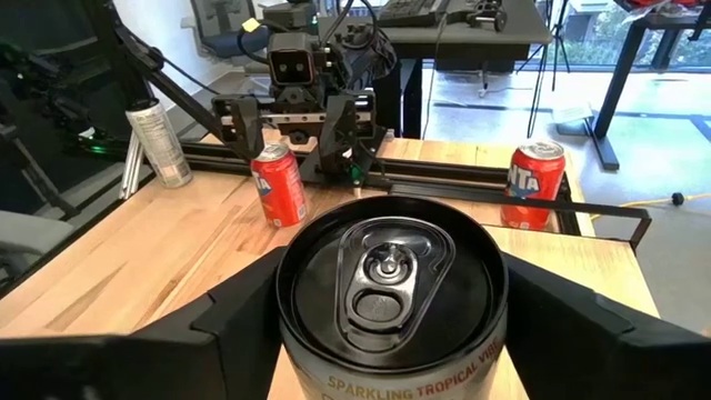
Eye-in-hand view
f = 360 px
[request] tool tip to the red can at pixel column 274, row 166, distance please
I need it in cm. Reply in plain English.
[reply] The gap between the jaw tips and the red can at pixel column 274, row 166 is about 40.7 cm.
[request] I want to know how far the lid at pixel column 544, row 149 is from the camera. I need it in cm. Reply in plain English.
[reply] The distance from the camera to the lid at pixel column 544, row 149 is 45.6 cm.
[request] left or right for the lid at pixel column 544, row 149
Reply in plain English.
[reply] With respect to the fingers, the lid at pixel column 544, row 149 is located on the right.
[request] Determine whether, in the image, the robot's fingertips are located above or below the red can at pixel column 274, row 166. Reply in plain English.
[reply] The robot's fingertips appear below the red can at pixel column 274, row 166 in the image.
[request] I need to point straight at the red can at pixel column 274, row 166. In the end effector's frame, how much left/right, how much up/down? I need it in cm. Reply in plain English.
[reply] The sideways and vertical offset from the gripper's axis to the red can at pixel column 274, row 166 is 13.1 cm left and 7.4 cm down.
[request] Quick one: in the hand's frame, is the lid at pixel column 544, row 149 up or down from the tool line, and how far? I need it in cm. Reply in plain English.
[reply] The TCP, moving up or down in the tool frame to center on the lid at pixel column 544, row 149, needs to go 4.4 cm down.
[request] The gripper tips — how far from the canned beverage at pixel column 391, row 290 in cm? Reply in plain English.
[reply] The distance from the fingertips to the canned beverage at pixel column 391, row 290 is 2.3 cm.
